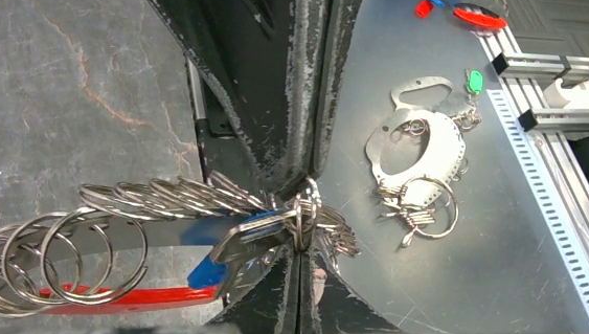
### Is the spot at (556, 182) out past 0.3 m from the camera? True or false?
True.

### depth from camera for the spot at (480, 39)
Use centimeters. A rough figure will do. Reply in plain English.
Relative to the camera, the spot at (480, 39) sits at a depth of 78 cm.

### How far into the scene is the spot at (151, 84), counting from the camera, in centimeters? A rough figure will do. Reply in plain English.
From the viewpoint of this photo, the spot at (151, 84) is 54 cm away.

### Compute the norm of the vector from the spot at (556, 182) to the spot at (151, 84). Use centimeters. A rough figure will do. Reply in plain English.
The spot at (556, 182) and the spot at (151, 84) are 59 cm apart.

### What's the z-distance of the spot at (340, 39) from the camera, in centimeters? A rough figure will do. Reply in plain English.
Measured from the camera, the spot at (340, 39) is 11 cm away.

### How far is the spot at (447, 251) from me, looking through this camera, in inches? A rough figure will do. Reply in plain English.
From the lens, the spot at (447, 251) is about 22 in away.

